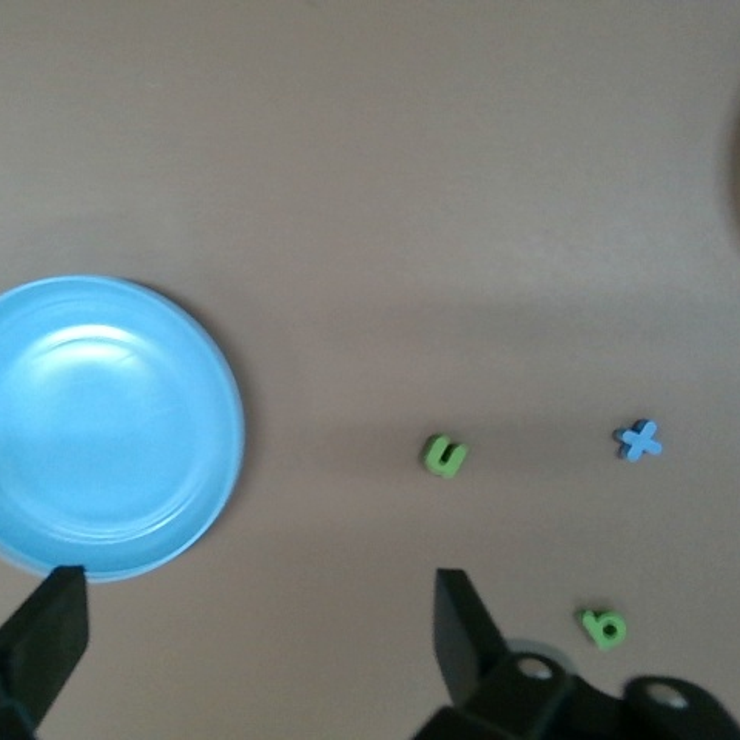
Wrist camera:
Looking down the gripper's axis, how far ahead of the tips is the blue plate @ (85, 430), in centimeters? 23.3 centimeters
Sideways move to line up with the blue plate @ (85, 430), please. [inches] left 5.2 inches
